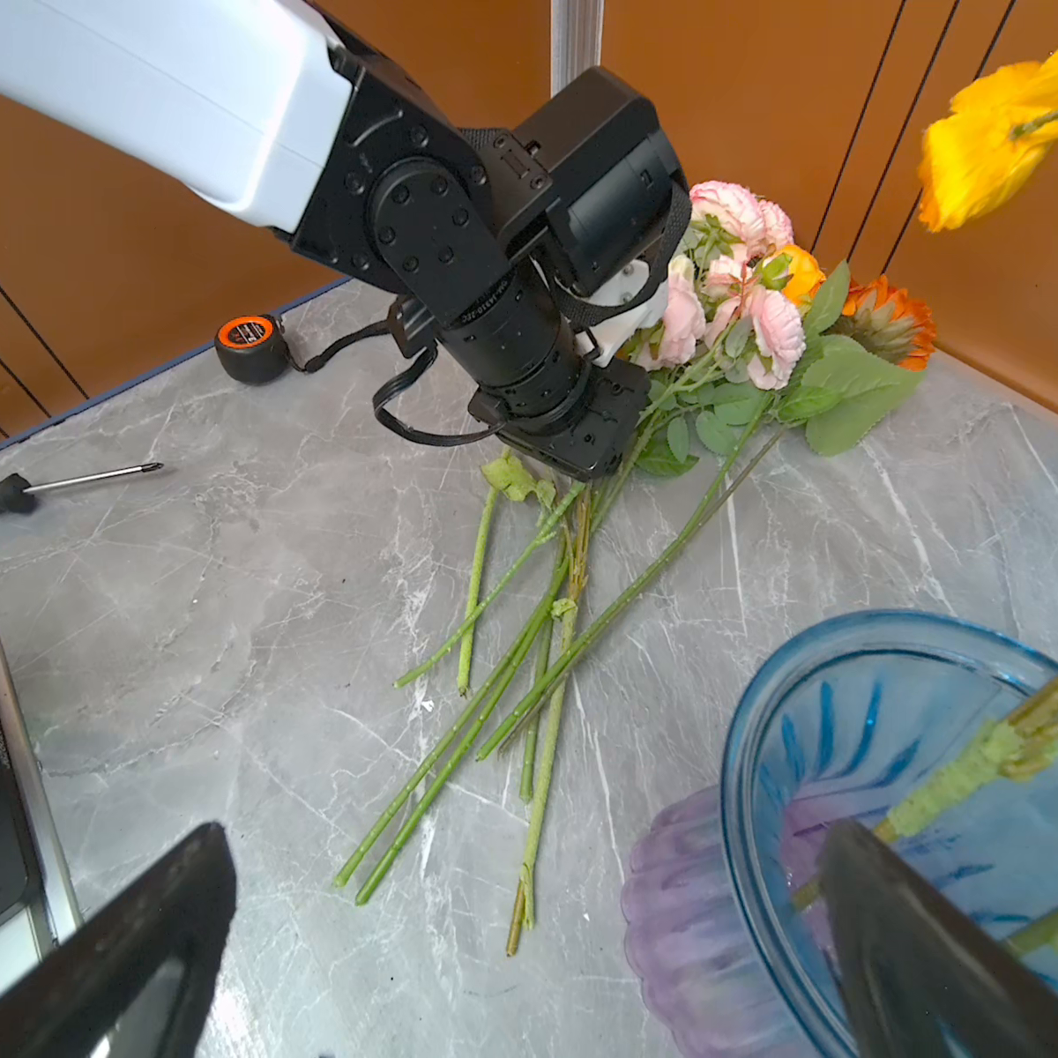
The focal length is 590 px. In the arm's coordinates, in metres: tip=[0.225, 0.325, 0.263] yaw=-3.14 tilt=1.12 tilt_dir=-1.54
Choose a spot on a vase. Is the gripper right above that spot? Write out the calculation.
Vase: at (877, 692)
Spot straight below the gripper: (541, 947)
Offset right in the image ≈ 0.091 m
Offset up in the image ≈ 0.041 m
Image right, in the arm's axes = (cos(yaw), sin(yaw)) = (cos(-3.14), sin(-3.14)) = (-1.000, -0.002)
Image up, in the arm's axes = (-sin(yaw), cos(yaw)) = (0.002, -1.000)
Move = offset right * image right + offset up * image up = 0.091 * (-1.000, -0.002) + 0.041 * (0.002, -1.000) = (-0.091, -0.041) m
New position = tip + move = (0.225, 0.325) + (-0.091, -0.041) = (0.134, 0.284) m
Distance to move = sqrt((-0.091)^2 + (-0.041)^2) = 0.100 m
Lined up (within 0.02 m)? 0.100 >= 0.02, so no
